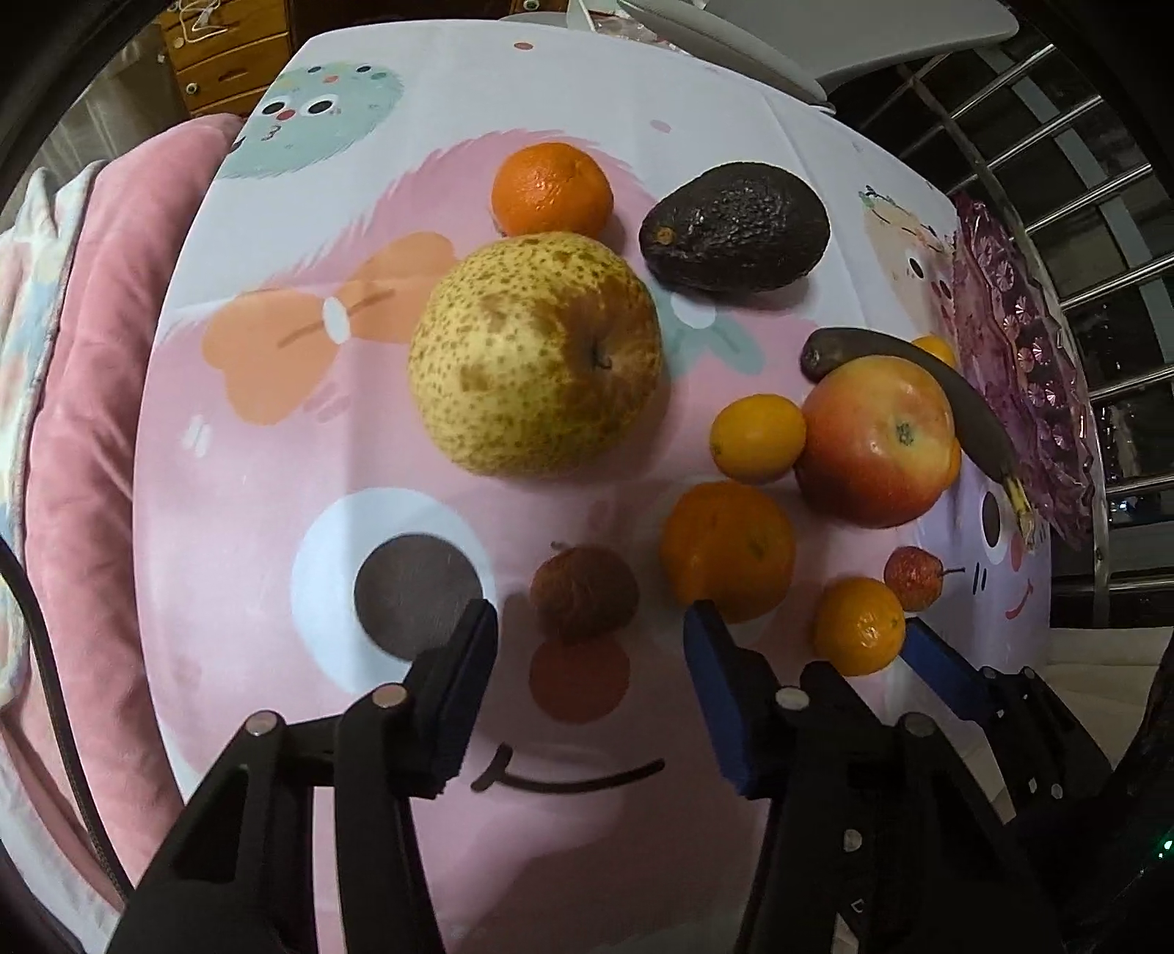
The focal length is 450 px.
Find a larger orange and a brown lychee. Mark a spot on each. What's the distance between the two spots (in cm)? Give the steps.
Larger orange: pixel (726, 551), depth ≈ 12.4 cm
Brown lychee: pixel (582, 593), depth ≈ 12.3 cm
Difference in the image plane ≈ 4.2 cm
Depth difference = 12.4 − 12.3 = 0.1 cm
Distance = √(difference in the image plane² + depth difference²) = √(4.2² + 0.1²) = 4.2 cm
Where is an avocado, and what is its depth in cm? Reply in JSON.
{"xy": [734, 223], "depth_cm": 13.1}
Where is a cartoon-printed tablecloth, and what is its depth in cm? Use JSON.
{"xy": [243, 470], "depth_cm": 11.9}
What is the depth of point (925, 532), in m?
0.196
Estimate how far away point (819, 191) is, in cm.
21.5
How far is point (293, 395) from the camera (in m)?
0.126
